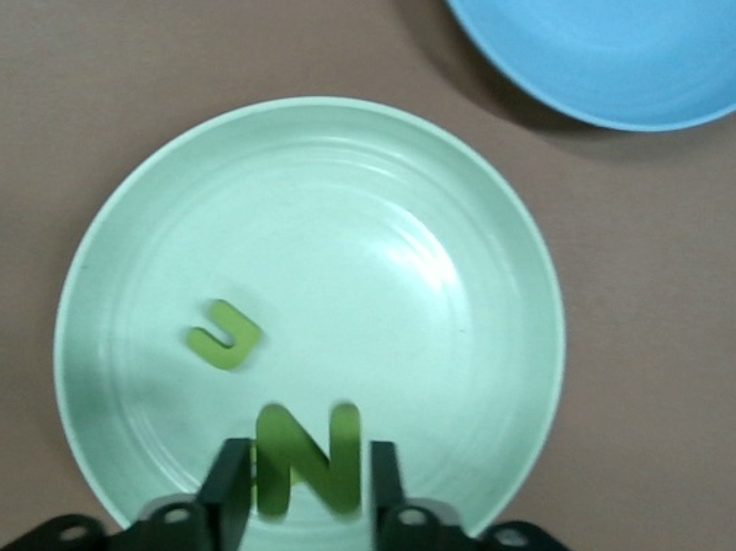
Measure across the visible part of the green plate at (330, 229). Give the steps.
Real size ≈ 19.7 cm
Edge pixels: (79, 461), (536, 227)
Size in pixels = √((536 - 79)² + (461 - 227)²) = 513 px
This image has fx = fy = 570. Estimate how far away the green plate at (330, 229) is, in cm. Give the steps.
Distance = focal length × real size / size in pixels = 570 × 19.7 / 513 = 21.9 cm
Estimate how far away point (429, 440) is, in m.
0.25
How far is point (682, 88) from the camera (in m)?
0.24
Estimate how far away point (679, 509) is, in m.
0.28
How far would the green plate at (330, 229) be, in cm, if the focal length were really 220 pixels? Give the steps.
Distance = focal length × real size / size in pixels = 220 × 19.7 / 513 = 8.4 cm
